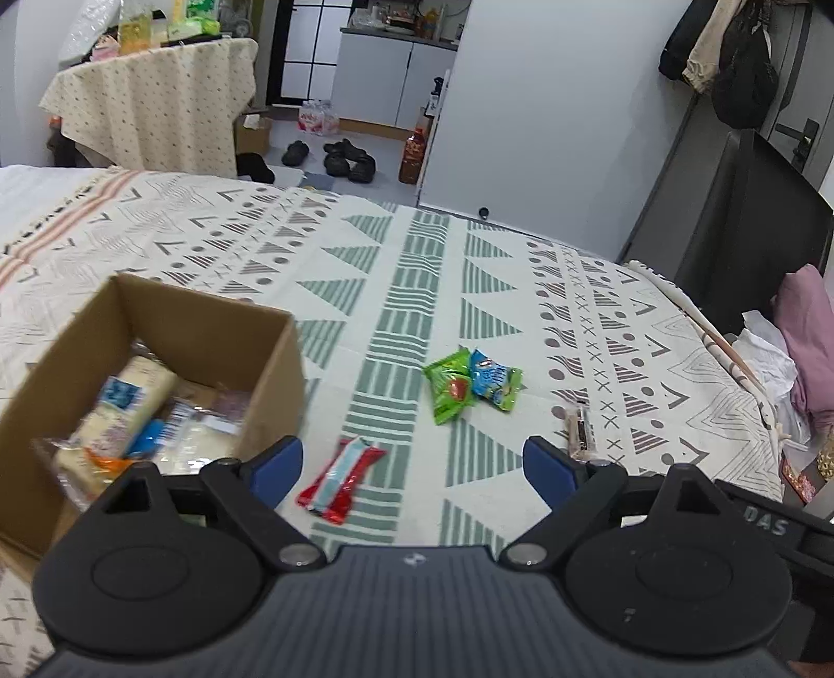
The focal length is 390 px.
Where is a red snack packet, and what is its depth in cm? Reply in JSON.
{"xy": [328, 497], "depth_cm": 22.9}
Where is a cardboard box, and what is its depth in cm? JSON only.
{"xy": [212, 340], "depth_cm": 23.4}
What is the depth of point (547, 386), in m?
0.353
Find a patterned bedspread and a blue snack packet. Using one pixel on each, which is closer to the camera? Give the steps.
Patterned bedspread: pixel (386, 288), depth ≈ 42.5 cm
Blue snack packet: pixel (496, 382), depth ≈ 32.2 cm
Comparison: 32.2 < 42.5
Closer: blue snack packet
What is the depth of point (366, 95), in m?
2.177
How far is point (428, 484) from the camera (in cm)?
25.9
